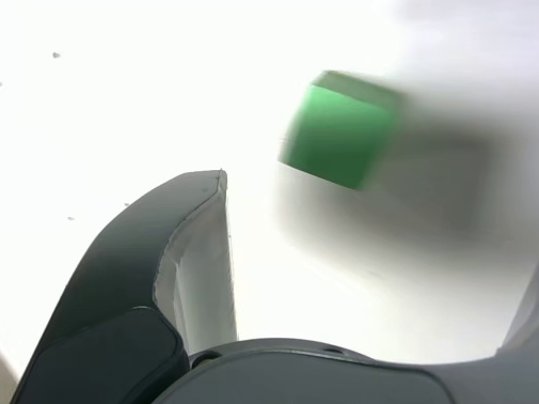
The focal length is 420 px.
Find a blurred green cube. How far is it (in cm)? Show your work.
Pixel: (339, 130)
Endpoints: (297, 112), (385, 145)
Size in the image = √((385 − 297)² + (145 − 112)²) = 94 px
Actual size ≈ 4.0 cm
Depth = focal length × actual size ÷ size in the image = 420 × 4.0 ÷ 94 = 17.9 cm
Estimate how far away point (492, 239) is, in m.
0.219
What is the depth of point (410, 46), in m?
0.193
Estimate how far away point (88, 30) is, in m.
0.247
